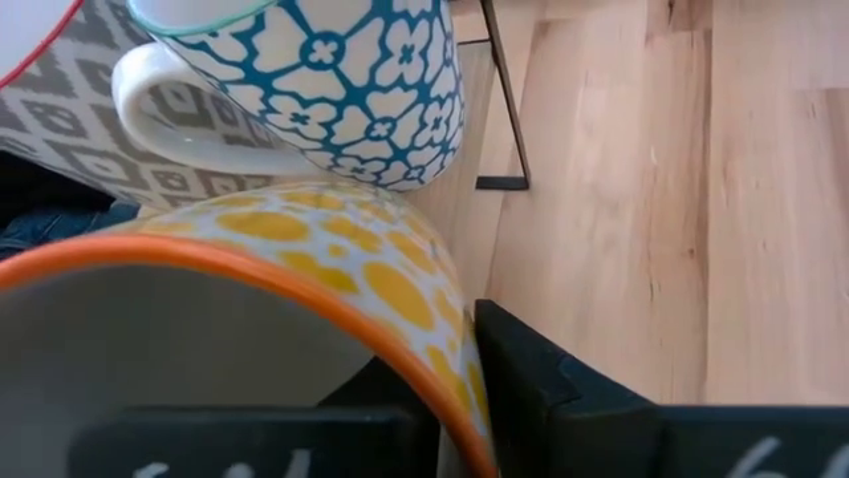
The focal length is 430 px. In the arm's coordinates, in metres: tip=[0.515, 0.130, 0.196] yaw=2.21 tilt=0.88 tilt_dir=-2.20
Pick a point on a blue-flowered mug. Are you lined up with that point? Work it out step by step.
Blue-flowered mug: at (346, 67)
Going straight down, the gripper lands at: (543, 399)
Offset right in the image ≈ -0.021 m
Offset up in the image ≈ 0.063 m
Image right, in the arm's axes = (cos(yaw), sin(yaw)) = (cos(2.21), sin(2.21)) = (-0.597, 0.803)
Image up, in the arm's axes = (-sin(yaw), cos(yaw)) = (-0.803, -0.597)
Move = offset right * image right + offset up * image up = -0.021 * (-0.597, 0.803) + 0.063 * (-0.803, -0.597) = (-0.038, -0.054) m
New position = tip + move = (0.515, 0.130) + (-0.038, -0.054) = (0.477, 0.076) m
Length of the move = sqrt((-0.038)^2 + (-0.054)^2) = 0.066 m
Lined up (within 0.02 m)? 0.066 >= 0.02, so no
